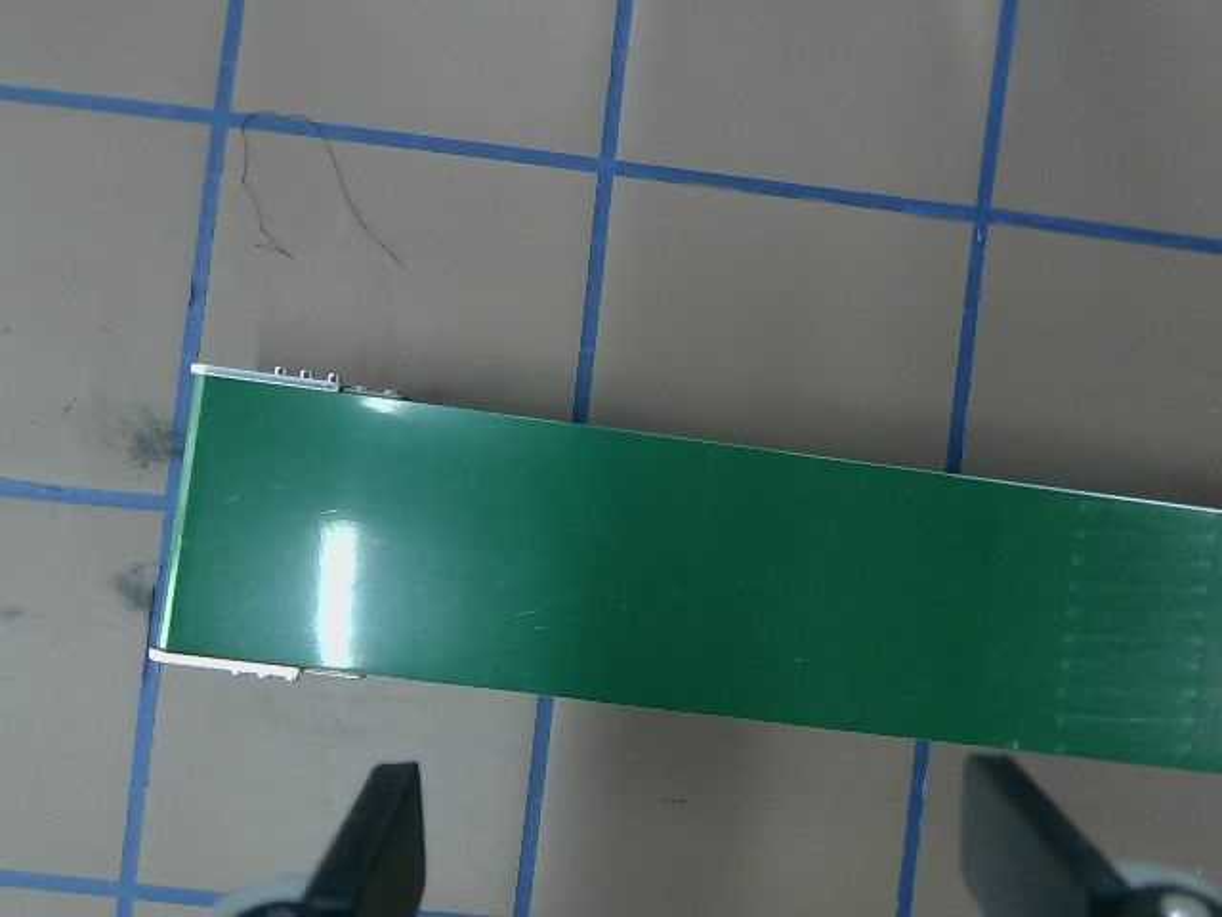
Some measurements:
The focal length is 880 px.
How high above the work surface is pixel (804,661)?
Approximately 0.075 m.
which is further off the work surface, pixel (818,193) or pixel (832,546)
Pixel (832,546).
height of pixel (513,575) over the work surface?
Approximately 0.074 m.
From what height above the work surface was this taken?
Approximately 0.555 m.
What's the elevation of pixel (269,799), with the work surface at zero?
Approximately 0.000 m.
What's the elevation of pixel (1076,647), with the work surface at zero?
Approximately 0.076 m.
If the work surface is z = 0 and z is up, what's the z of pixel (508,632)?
Approximately 0.074 m.
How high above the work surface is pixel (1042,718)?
Approximately 0.076 m.
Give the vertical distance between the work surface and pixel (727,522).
Approximately 0.075 m.
